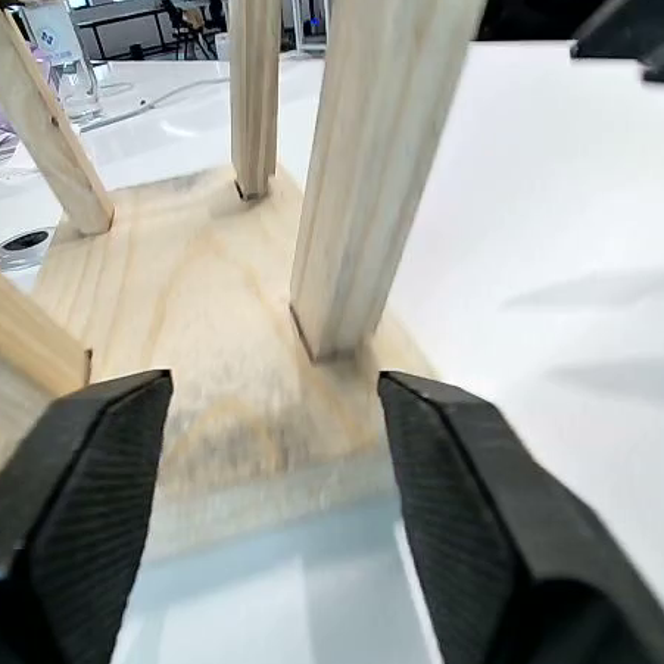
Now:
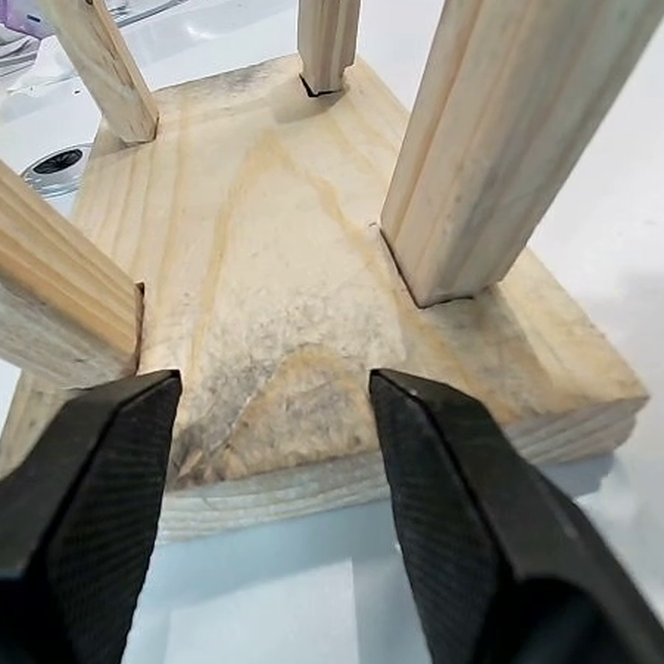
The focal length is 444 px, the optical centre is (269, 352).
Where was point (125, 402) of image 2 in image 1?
on the gripper
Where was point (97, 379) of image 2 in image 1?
hidden
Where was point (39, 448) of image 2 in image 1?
on the gripper
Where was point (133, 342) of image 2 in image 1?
hidden
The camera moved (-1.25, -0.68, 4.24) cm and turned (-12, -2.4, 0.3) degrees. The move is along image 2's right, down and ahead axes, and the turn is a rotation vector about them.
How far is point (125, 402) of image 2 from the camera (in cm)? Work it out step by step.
Match in image 1: it moves with the camera, so can't triangulate
Estimated depth ≈ 7.3 cm
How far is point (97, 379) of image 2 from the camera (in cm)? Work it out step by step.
Match in image 1: hidden, so can't triangulate
Estimated depth ≈ 11.6 cm
